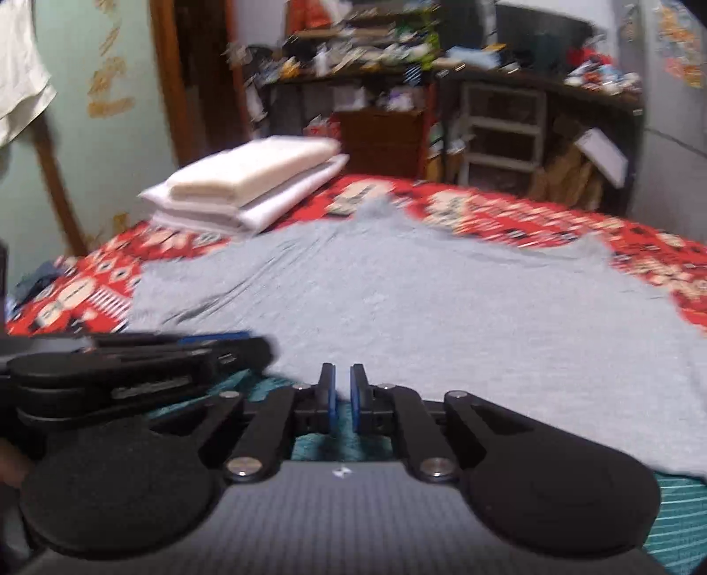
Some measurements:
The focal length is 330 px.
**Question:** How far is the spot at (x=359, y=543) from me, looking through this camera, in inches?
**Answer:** Close to 1.5 inches.

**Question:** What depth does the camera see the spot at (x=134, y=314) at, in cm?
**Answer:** About 25.4 centimeters.

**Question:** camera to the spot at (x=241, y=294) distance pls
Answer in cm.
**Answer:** Depth: 26.3 centimeters.

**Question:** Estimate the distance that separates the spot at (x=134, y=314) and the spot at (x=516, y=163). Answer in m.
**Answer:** My estimate is 1.862 meters.

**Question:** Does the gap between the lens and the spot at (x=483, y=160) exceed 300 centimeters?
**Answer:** no

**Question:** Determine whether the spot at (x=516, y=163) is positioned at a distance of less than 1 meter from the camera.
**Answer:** no

